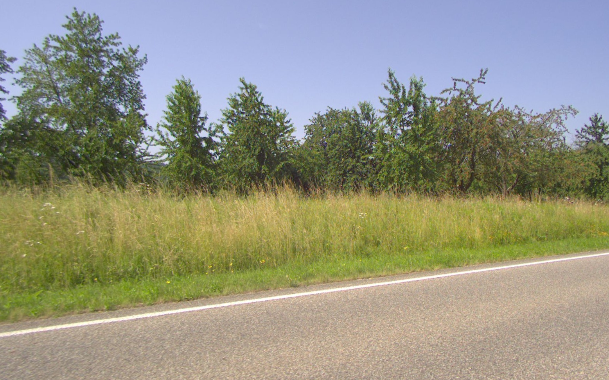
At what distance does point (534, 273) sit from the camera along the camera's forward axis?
7.60 metres

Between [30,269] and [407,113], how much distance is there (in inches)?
856

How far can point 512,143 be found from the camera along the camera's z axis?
2838 centimetres

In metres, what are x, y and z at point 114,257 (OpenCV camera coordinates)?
(-3.48, 1.18, 6.94)

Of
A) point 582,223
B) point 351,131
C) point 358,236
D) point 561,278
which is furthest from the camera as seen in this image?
point 351,131

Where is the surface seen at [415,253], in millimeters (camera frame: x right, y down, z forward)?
(2864, 1579, 10004)

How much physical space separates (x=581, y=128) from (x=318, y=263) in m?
41.0

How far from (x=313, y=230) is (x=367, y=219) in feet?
6.00

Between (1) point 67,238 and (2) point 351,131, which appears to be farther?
(2) point 351,131

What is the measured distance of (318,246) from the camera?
31.9 feet

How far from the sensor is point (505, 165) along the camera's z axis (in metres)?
25.2

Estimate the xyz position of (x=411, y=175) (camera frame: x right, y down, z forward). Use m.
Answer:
(6.79, -0.85, 24.69)

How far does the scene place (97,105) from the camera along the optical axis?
25811 mm

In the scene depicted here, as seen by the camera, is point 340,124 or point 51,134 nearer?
point 51,134

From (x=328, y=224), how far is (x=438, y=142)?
66.2 ft

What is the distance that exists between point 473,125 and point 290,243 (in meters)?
22.4

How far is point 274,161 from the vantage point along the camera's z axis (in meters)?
28.6

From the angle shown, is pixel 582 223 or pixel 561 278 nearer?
pixel 561 278

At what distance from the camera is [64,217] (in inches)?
302

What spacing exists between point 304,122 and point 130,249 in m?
38.7

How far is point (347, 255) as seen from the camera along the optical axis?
960 centimetres

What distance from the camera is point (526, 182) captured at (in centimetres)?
3950

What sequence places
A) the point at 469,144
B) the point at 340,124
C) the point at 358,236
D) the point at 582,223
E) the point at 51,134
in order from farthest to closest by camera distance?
1. the point at 340,124
2. the point at 469,144
3. the point at 51,134
4. the point at 582,223
5. the point at 358,236
